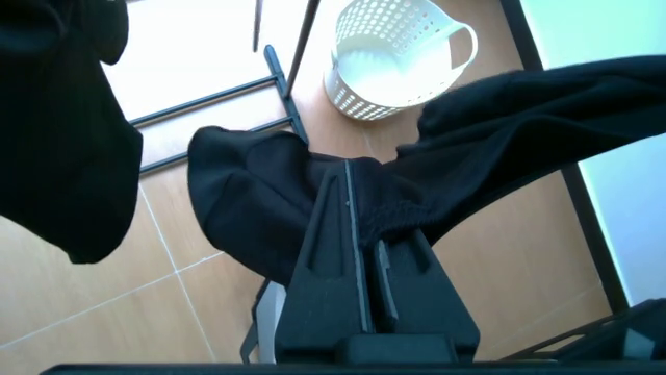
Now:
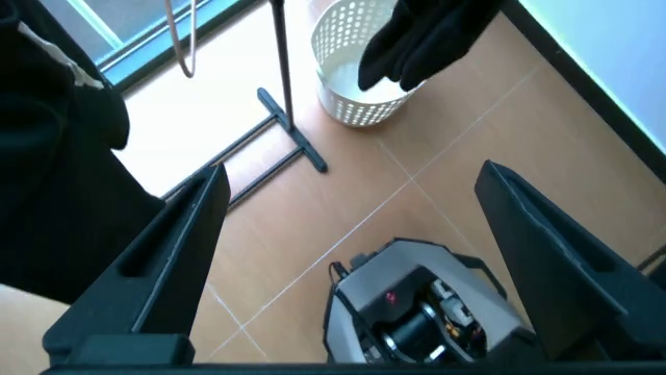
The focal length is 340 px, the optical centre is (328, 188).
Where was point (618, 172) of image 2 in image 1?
[562, 238]
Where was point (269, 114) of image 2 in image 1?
[269, 74]
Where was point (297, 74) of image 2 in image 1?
[310, 44]
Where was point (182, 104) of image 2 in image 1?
[184, 32]
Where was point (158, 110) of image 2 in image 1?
[157, 29]
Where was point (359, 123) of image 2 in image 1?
[353, 115]
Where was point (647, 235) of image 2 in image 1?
[563, 300]
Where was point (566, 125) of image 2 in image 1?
[535, 182]
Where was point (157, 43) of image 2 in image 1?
out of view
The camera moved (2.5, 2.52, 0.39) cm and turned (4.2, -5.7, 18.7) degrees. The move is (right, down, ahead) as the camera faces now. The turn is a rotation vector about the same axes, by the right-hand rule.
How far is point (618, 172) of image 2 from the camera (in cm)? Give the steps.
Match in image 1: (562, 238)
Lens distortion: small
With the camera's turn undone = (562, 238) rotated by (-4.2, 5.7, -18.7) degrees = (625, 178)
Shift in x = 625 - 618 = 7 px, too small to triangulate
Depth by eye: about 135.8 cm
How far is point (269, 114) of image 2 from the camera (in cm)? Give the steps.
Match in image 1: (269, 74)
Lens distortion: small
With the camera's turn undone = (269, 74) rotated by (-4.2, 5.7, -18.7) degrees = (275, 121)
Shift in y = 121 - 114 = 7 px, too small to triangulate
Depth by eye: about 131.0 cm
